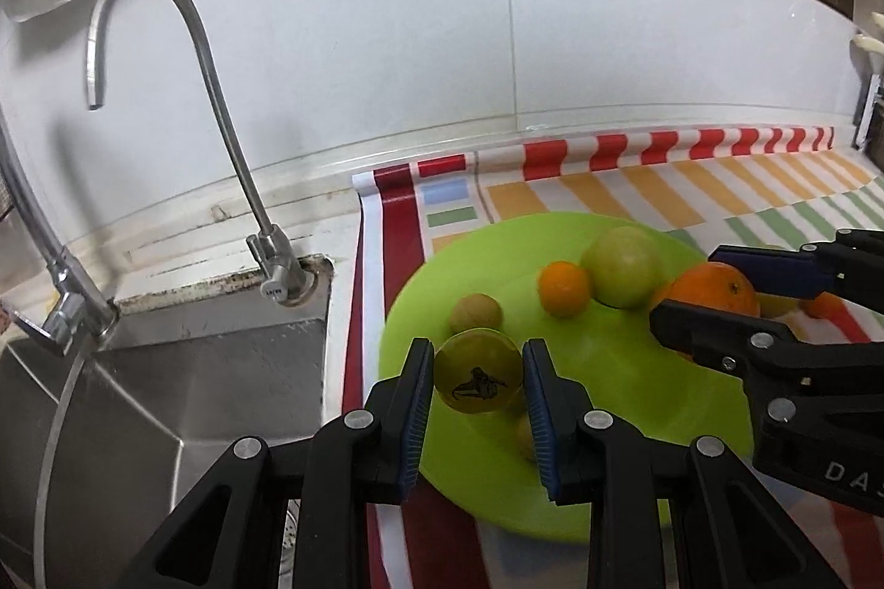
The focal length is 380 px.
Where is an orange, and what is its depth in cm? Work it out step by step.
Pixel: (565, 283)
Edges: (564, 261), (564, 317)
Size in the image = 317 − 261 = 56 px
True size ≈ 3.3 cm
Distance = focal length × true size ÷ size in the image = 380 × 3.3 ÷ 56 = 22.4 cm
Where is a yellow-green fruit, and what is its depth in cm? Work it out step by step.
Pixel: (476, 366)
Edges: (478, 328), (478, 412)
Size in the image = 412 − 328 = 84 px
True size ≈ 2.7 cm
Distance = focal length × true size ÷ size in the image = 380 × 2.7 ÷ 84 = 12.2 cm
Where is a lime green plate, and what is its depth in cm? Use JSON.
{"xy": [674, 399], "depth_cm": 17.0}
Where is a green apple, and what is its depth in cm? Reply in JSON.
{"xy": [620, 261], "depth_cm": 20.3}
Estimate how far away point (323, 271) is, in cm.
29.2
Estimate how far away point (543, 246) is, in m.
0.26
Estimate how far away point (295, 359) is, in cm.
23.9
